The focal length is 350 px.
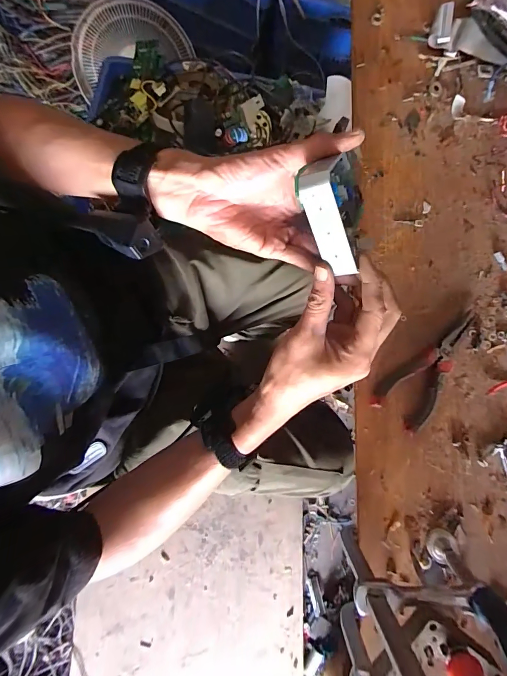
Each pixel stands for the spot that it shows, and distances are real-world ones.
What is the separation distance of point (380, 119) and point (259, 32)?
813 mm

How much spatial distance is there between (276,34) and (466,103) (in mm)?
820

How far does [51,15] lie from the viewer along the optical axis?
3.734 ft

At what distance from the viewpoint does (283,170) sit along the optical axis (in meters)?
0.261

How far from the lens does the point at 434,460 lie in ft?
1.263

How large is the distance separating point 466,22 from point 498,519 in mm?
613

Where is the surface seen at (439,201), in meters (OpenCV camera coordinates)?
(0.232, -0.171, 0.402)

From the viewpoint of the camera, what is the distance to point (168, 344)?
1.686ft

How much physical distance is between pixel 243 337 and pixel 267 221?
26.34 inches

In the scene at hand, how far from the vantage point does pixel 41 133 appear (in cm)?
30.6

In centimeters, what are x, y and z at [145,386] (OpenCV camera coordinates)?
(-14.9, 6.2, 51.1)

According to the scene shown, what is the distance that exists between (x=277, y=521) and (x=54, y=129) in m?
1.077

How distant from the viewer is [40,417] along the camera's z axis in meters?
0.333

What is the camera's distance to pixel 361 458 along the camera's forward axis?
1.293 feet

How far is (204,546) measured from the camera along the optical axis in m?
1.058

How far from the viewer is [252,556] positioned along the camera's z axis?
1.050m

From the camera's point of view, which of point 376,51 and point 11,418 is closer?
point 11,418

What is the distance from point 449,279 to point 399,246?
0.232ft

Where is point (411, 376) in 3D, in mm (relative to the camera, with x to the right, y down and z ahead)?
(175, 39, 381)

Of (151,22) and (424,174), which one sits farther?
(151,22)

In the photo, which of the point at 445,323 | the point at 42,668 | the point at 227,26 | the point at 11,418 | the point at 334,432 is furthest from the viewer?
the point at 42,668

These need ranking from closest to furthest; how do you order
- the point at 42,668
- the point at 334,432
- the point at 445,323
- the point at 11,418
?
1. the point at 11,418
2. the point at 445,323
3. the point at 334,432
4. the point at 42,668

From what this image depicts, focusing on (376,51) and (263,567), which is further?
(263,567)
